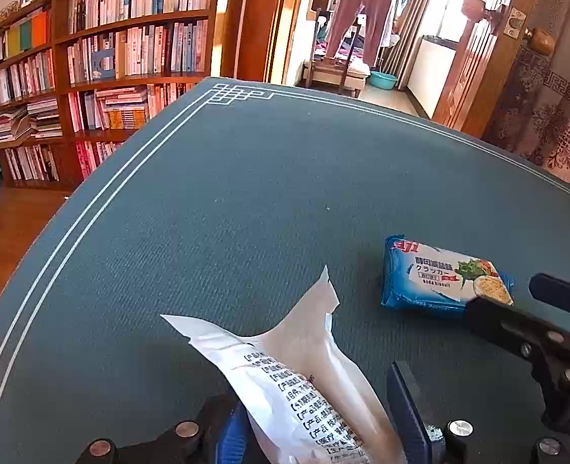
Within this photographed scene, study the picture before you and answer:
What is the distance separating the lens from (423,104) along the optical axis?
9.778ft

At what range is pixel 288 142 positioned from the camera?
0.287 meters

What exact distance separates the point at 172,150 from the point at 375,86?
3718 mm

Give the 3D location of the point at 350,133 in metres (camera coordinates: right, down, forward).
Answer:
(0.067, -0.106, 0.316)

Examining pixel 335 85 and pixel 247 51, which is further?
pixel 335 85

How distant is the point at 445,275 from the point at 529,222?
190 millimetres

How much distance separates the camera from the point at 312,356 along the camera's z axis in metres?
0.110

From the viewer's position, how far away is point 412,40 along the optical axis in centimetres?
322.3

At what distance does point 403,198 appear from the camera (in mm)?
242

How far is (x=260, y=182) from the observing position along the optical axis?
0.777 ft

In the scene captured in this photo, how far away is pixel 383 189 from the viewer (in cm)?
24.7

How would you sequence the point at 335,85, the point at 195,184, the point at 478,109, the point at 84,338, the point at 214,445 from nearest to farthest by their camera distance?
1. the point at 214,445
2. the point at 84,338
3. the point at 195,184
4. the point at 478,109
5. the point at 335,85

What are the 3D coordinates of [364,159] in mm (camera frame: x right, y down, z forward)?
(71, -69, 279)

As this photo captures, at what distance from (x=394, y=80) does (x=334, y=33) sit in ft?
4.973

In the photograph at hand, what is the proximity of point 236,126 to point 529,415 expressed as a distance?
33.9 cm

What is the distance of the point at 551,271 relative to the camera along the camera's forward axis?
0.204 meters

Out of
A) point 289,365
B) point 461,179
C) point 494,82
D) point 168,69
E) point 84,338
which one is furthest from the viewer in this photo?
point 168,69

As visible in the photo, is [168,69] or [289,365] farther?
[168,69]

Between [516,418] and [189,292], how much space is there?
0.197 m

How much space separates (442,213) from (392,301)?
0.421 ft

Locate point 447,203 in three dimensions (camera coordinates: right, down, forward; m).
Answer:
(0.141, -0.029, 0.248)

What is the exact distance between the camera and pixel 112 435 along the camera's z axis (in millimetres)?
102
